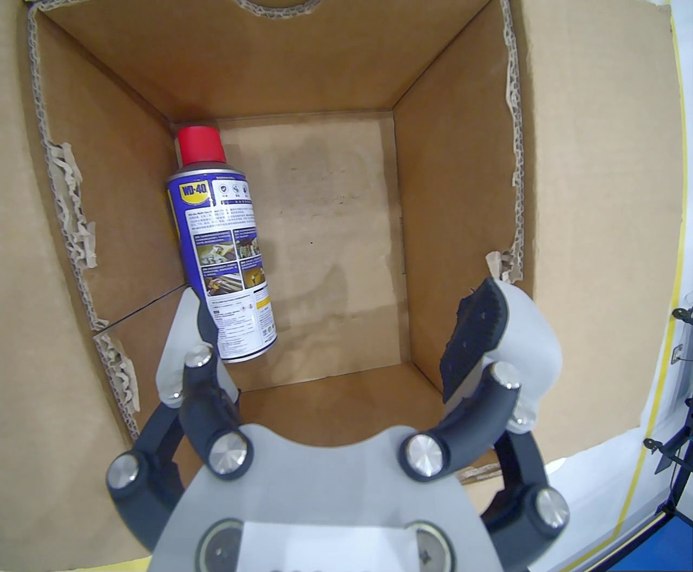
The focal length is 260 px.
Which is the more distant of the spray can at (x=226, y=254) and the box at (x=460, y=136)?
My answer is the spray can.
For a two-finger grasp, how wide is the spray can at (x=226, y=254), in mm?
Probably around 60 mm.
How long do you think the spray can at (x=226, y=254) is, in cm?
19.3 cm.
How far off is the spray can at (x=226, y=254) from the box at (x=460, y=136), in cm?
approx 19.2 cm
